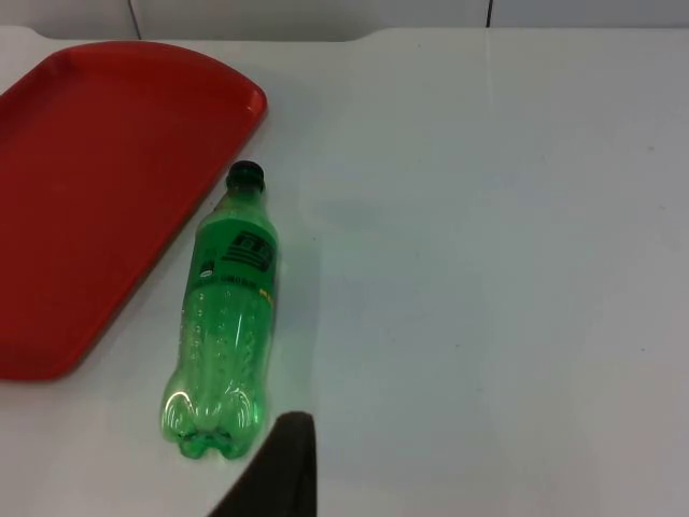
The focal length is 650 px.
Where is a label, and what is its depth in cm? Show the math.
Position in the image: (235, 252)
Edges: (194, 253), (274, 265)
Span in pixels = sqrt((274 - 194)^2 + (265 - 253)^2) = 81 px
Physical span: about 5.6 cm
Depth = focal length * physical span / span in pixels = 650 * 5.6 / 81 = 44.9 cm
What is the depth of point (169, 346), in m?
0.472
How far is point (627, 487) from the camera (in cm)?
39.3
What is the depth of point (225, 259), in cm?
44.3
